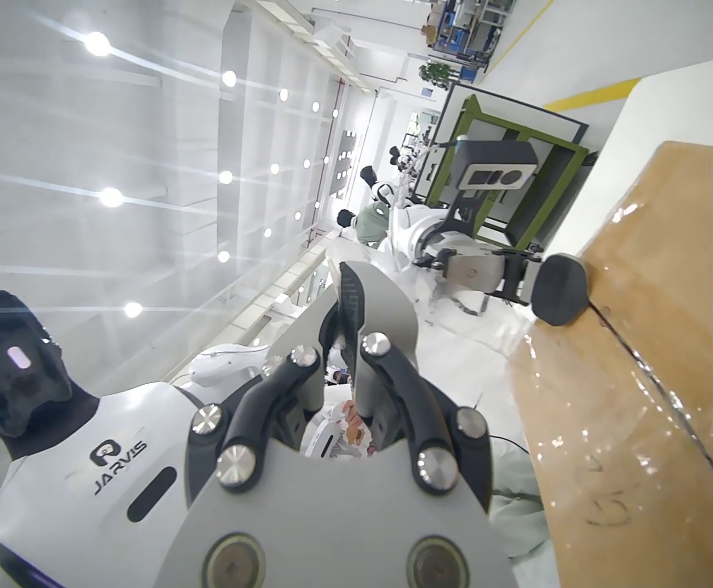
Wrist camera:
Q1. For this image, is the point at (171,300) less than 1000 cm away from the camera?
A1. yes

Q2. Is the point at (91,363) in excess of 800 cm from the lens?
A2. no

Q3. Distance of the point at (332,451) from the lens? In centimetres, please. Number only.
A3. 89

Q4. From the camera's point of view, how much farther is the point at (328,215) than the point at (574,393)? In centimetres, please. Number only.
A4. 707

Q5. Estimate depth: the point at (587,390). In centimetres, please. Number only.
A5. 17

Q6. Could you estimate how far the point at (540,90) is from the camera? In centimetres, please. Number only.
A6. 207

